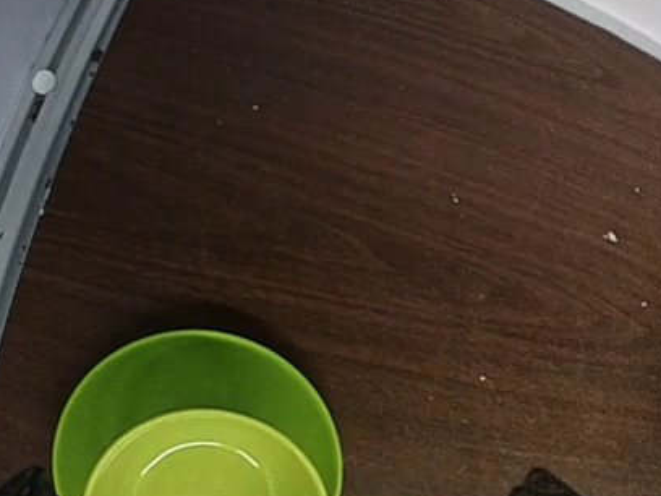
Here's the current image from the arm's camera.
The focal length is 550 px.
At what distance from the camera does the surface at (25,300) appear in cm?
Approximately 26.8 cm
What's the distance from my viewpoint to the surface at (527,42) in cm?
Approximately 36.9 cm
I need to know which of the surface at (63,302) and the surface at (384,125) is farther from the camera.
The surface at (384,125)
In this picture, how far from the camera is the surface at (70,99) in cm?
Approximately 29.4 cm
